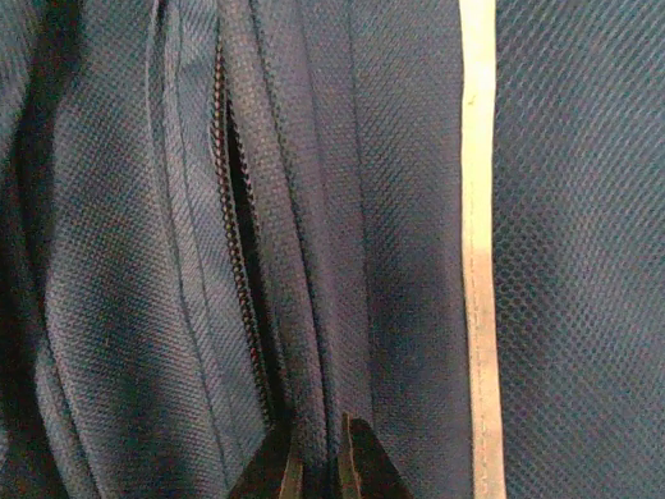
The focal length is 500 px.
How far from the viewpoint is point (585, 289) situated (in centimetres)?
11.3

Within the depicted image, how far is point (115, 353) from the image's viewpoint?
0.091 metres

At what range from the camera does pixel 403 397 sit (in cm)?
10.8

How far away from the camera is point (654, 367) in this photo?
0.122m

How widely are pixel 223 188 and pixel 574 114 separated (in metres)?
0.076

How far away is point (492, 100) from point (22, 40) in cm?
8.7

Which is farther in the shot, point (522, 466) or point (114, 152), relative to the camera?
point (522, 466)

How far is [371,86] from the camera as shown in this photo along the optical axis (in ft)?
0.339

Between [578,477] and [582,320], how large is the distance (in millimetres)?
39

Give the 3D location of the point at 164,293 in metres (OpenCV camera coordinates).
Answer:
(-0.032, 0.008, 0.094)

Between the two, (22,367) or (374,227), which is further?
(374,227)

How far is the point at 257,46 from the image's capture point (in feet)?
0.262

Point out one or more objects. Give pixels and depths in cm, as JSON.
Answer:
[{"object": "partly open zipper", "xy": [238, 242], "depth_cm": 9.0}]

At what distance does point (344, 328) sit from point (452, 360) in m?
0.027

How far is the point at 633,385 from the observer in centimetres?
12.1

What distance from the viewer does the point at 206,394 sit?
0.312 feet

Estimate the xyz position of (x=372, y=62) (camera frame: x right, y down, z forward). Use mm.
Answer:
(8, -38, 103)
